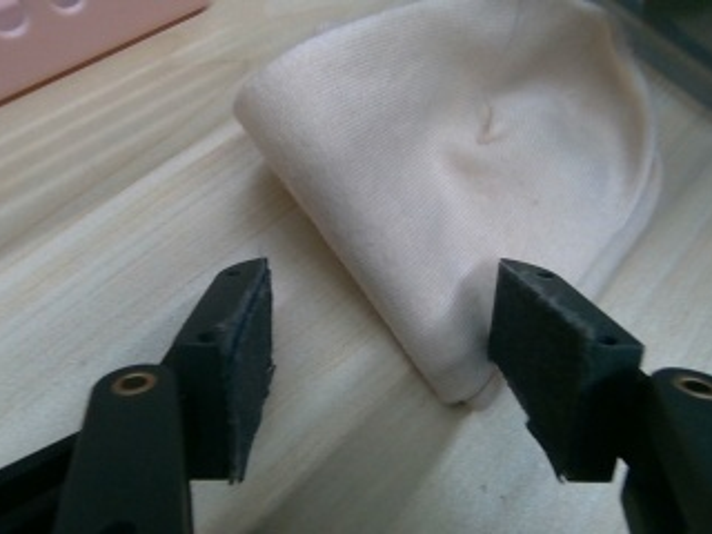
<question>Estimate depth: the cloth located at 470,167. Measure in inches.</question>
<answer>Depth: 4.3 in.</answer>
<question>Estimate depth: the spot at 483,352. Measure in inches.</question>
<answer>Depth: 3.9 in.</answer>
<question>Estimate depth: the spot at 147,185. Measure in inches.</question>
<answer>Depth: 4.8 in.</answer>
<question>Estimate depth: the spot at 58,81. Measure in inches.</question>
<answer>Depth: 5.2 in.</answer>
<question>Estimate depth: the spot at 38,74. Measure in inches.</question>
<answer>Depth: 4.9 in.</answer>
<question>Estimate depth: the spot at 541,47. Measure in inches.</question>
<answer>Depth: 4.9 in.</answer>
